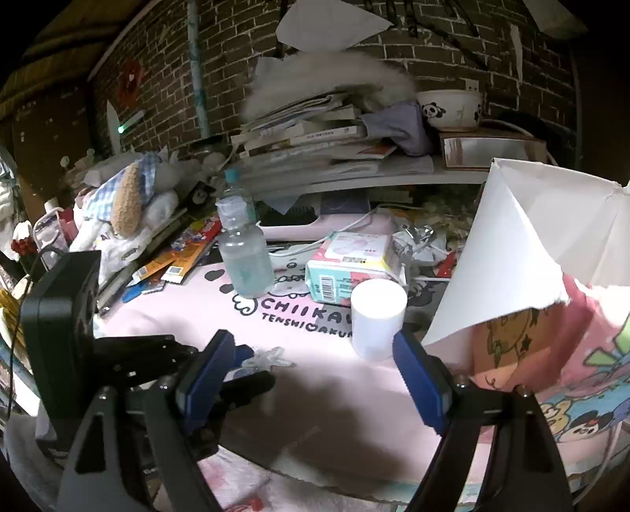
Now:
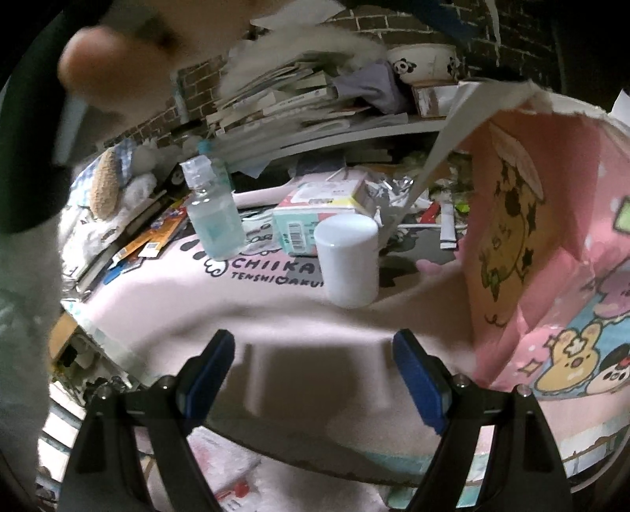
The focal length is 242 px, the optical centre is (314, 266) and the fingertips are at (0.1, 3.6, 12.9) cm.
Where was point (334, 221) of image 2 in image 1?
[369, 289]
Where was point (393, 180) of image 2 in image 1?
[414, 227]
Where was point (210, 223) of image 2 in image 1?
[242, 265]
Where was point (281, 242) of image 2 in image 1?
[312, 290]
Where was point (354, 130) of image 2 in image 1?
[382, 176]
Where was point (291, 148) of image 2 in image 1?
[319, 186]
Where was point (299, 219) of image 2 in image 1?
[332, 274]
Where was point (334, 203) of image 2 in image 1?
[367, 264]
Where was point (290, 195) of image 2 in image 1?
[323, 246]
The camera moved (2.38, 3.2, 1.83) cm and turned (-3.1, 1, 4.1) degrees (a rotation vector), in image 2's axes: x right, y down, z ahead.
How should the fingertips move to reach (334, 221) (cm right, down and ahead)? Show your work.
Same point in image 1: (369, 289)
Lens distortion: small
Corrected for the turn = (369, 289) rotated by (3.1, -1, -4.1) degrees = (365, 272)
Disparity in y = 272 - 221 = 51 px
Pixels from centre = 272 - 266 = 6 px
Depth = (focal length × move down - pixels from centre × move ahead) / disparity = (242 × 3.2 - 6 × 1.83) / 51 = (774.4 - 10.98) / 51 = 763.42 / 51 = 15.0 cm
Right of the camera = (x - centre x) × depth / focal length = (334 - 314) × 15.0 / 242 = 1.2 cm
Down from the camera = (y - centre y) × depth / focal length = (221 - 266) × 15.0 / 242 = -2.8 cm
From the fingertips = (right, down, depth) - fingertips = (1.2, -2.8, 15.0) - (0.1, 3.6, 12.9) = (1.1, -6.4, 2.1) cm
Is that point where the fingertips would close? no
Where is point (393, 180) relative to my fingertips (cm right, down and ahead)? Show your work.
Same point in image 1: (414, 227)
Lens distortion: too large to triangulate
Depth by eye ≈ 28.1 cm
Right of the camera ≈ 9.9 cm
Down from the camera ≈ -11.0 cm
From the fingertips = (right, down, depth) - fingertips = (9.9, -11.0, 28.1) - (0.1, 3.6, 12.9) = (9.8, -14.6, 15.2) cm
Is that point where the fingertips would close? no
